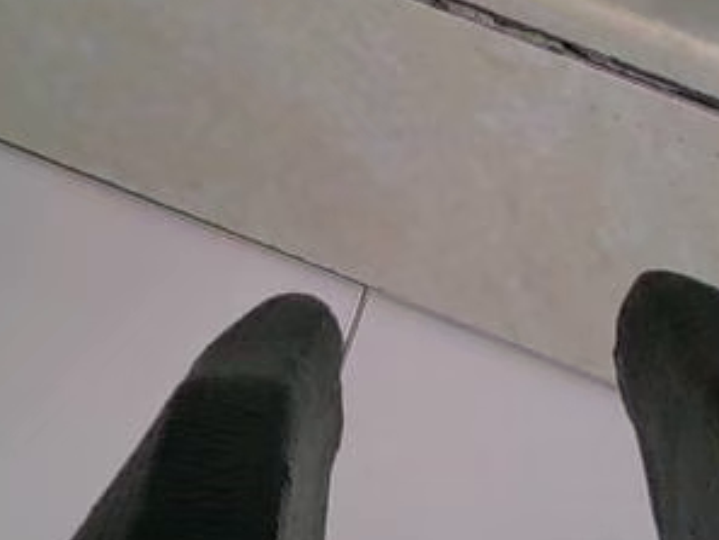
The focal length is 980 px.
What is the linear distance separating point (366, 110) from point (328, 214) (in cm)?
3.2

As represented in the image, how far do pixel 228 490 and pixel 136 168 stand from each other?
0.20m

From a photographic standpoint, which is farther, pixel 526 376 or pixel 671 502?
pixel 526 376

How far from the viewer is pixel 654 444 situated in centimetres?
9.2

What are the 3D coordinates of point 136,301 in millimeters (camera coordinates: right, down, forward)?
(-62, 9, 278)

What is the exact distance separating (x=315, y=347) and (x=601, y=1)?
0.14 meters

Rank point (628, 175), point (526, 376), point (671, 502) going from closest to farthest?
point (671, 502), point (628, 175), point (526, 376)

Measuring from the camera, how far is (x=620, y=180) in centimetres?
21.8

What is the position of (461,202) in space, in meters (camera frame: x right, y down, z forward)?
(0.024, -0.016, 0.233)

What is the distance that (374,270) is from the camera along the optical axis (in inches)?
9.95

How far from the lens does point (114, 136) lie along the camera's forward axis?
0.25 meters

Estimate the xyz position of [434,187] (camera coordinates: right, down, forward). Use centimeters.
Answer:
(1.8, -2.0, 23.3)

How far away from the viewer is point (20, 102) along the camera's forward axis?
0.26 metres

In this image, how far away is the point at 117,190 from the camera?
265 mm

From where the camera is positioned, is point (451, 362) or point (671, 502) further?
point (451, 362)

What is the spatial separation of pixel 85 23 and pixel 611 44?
12.3 cm

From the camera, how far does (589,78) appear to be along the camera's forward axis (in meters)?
0.21

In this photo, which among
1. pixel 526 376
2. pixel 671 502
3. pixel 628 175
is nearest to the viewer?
pixel 671 502

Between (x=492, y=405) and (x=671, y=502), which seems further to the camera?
(x=492, y=405)

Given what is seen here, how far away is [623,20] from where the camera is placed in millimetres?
201

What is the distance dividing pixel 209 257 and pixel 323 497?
0.608 feet

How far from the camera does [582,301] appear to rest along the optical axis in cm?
23.9

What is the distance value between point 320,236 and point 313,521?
178 millimetres
